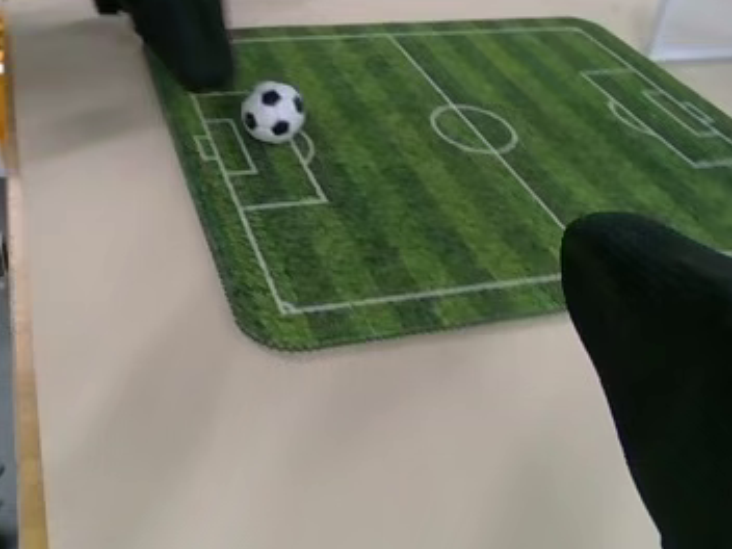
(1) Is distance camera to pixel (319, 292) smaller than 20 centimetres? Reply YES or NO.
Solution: NO
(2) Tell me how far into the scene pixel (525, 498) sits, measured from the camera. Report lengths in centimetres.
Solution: Around 19.7 centimetres
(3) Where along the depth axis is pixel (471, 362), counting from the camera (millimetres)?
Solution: Around 228 millimetres
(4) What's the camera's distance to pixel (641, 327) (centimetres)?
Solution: Around 8.9 centimetres
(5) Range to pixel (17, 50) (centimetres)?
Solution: Around 32.8 centimetres
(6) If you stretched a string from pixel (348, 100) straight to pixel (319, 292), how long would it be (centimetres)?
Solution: Around 11.9 centimetres
